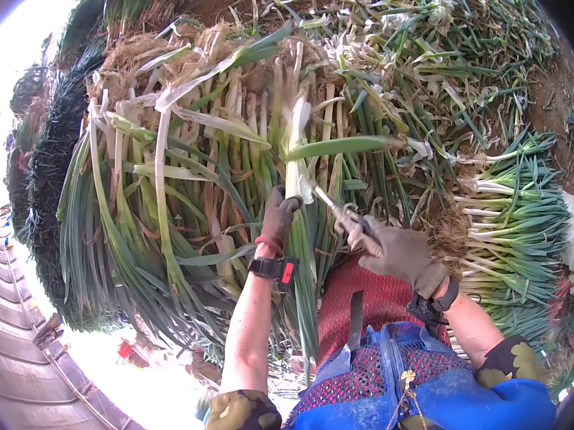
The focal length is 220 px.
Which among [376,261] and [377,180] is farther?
[377,180]

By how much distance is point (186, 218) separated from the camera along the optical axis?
22.52 inches

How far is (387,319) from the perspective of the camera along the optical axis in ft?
1.497

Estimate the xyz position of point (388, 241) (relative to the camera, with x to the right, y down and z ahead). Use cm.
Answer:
(16.9, 4.3, 33.8)

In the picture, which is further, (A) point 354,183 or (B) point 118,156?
(A) point 354,183

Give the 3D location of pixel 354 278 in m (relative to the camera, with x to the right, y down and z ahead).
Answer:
(0.219, 0.206, 0.674)

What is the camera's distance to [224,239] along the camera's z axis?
0.560m

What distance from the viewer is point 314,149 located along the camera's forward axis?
0.474m

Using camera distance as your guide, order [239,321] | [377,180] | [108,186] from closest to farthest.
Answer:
[239,321] → [108,186] → [377,180]

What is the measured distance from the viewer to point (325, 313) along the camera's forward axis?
594 mm

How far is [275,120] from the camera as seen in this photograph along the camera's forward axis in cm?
60.3

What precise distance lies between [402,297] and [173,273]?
0.634m

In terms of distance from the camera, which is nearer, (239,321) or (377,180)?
(239,321)

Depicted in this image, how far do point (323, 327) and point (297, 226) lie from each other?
30.9 centimetres

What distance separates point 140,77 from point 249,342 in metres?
0.716

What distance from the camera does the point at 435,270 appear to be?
280 mm

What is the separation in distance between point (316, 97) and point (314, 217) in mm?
360

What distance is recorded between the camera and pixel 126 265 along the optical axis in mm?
496

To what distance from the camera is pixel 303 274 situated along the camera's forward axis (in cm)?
46.3

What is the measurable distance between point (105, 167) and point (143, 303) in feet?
1.420

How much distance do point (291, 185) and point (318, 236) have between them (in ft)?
0.766

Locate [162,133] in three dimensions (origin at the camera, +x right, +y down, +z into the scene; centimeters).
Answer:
(-28.3, -19.0, 42.5)

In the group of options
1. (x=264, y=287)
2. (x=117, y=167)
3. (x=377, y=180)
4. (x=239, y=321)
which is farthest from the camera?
(x=377, y=180)
